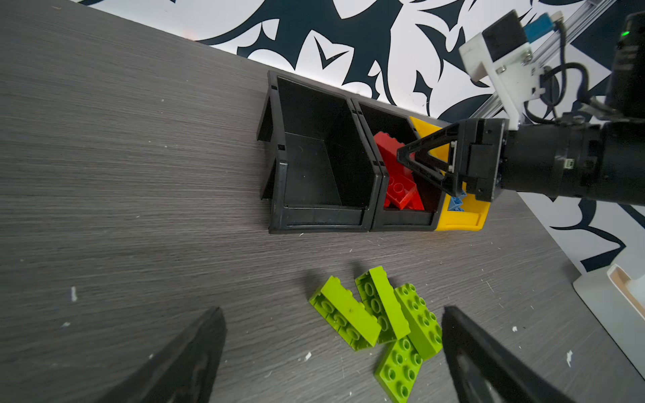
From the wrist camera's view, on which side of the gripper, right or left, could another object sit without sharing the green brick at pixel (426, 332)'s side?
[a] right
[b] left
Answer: b
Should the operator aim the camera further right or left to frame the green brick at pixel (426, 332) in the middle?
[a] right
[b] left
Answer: a
